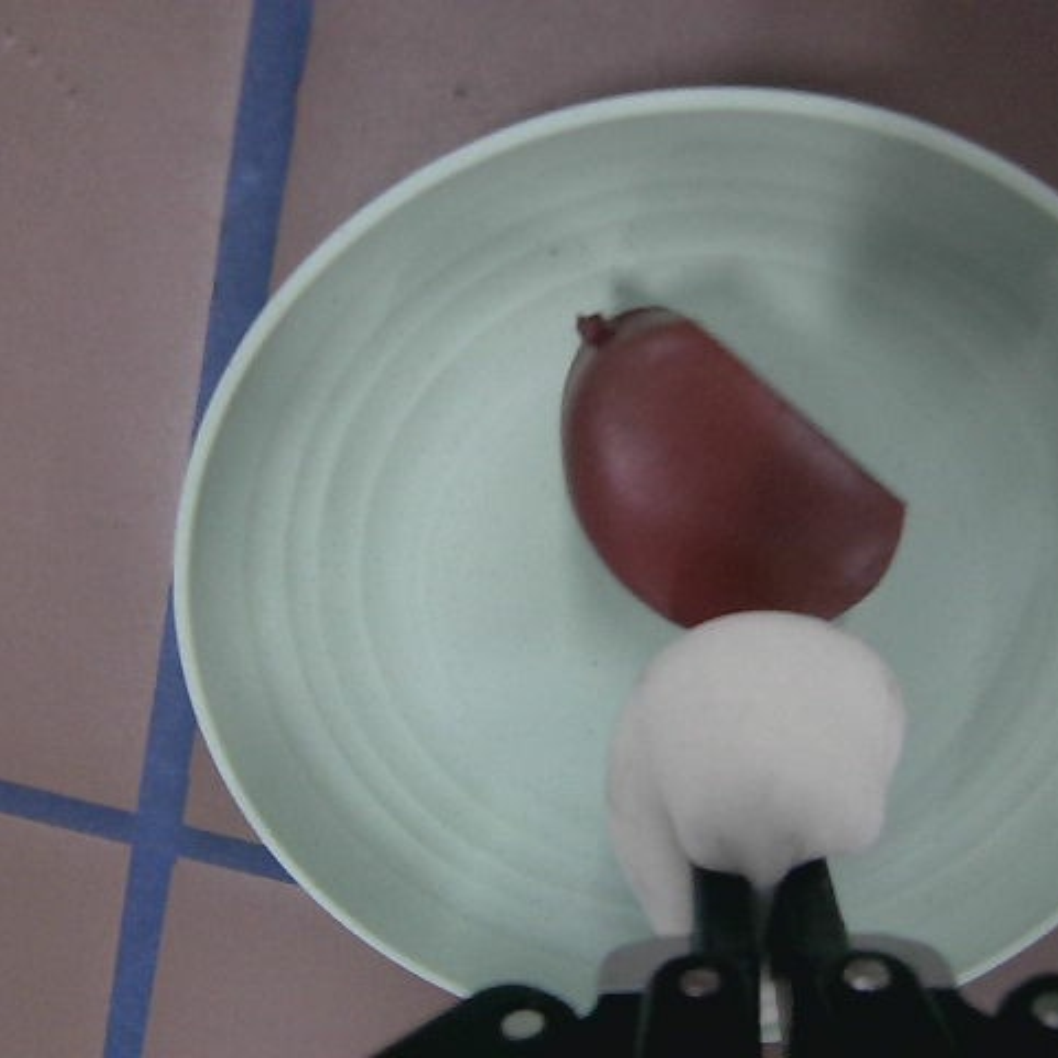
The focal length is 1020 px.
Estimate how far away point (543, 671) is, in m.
0.220
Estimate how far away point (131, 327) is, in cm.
19.4
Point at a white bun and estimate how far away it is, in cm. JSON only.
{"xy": [757, 752], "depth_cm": 15.5}
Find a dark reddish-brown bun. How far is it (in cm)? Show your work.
Position in the image: (713, 472)
Endpoints: (570, 373), (843, 613)
Size in pixels = sqrt((843 - 570)^2 + (613 - 373)^2) = 363 px
True size ≈ 6.2 cm
Distance = focal length * true size / size in pixels = 1020 * 6.2 / 363 = 17.4 cm
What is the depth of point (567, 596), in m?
0.213
